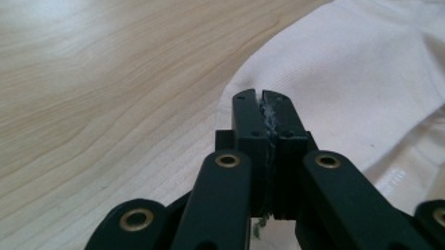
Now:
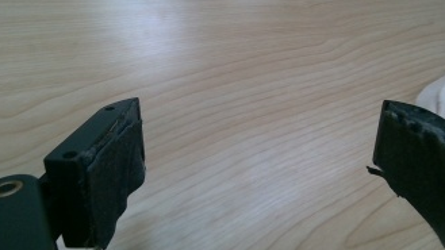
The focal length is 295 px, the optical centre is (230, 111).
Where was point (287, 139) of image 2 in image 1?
out of view
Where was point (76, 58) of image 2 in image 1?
out of view
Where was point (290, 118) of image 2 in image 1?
out of view
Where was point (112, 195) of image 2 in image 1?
on the gripper
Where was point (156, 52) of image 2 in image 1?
out of view
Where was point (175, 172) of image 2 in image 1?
out of view
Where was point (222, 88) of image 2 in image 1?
out of view
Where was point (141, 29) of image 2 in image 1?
out of view
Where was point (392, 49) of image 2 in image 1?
[203, 101]
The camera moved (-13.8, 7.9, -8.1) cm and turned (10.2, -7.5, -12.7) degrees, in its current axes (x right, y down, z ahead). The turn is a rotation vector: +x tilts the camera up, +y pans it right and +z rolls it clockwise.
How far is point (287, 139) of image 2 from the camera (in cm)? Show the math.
Same point in image 1: out of view, so can't triangulate
Estimated depth ~ 16.5 cm
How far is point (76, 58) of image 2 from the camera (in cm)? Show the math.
Same point in image 1: out of view, so can't triangulate
Estimated depth ~ 17.3 cm
